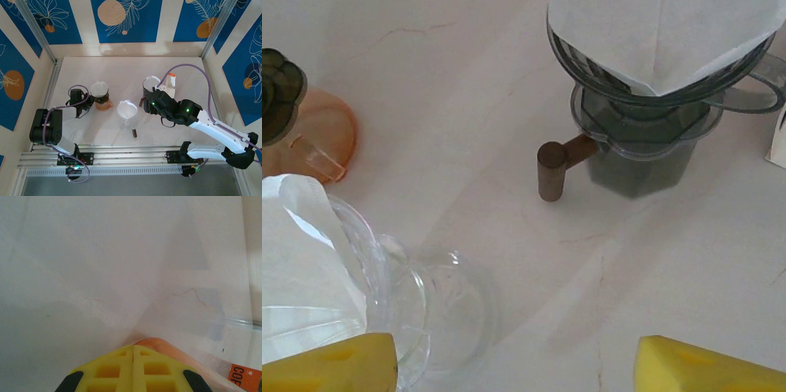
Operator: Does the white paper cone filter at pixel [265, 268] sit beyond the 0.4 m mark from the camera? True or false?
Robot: false
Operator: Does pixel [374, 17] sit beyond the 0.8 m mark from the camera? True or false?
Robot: false
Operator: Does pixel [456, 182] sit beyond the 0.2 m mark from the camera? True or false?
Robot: true
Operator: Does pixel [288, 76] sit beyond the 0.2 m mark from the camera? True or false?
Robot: true
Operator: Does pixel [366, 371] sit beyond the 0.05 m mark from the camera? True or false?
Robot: true
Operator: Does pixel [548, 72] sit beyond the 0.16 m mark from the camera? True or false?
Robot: true
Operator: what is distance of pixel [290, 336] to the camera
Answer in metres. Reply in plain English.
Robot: Somewhere near 0.211 m.
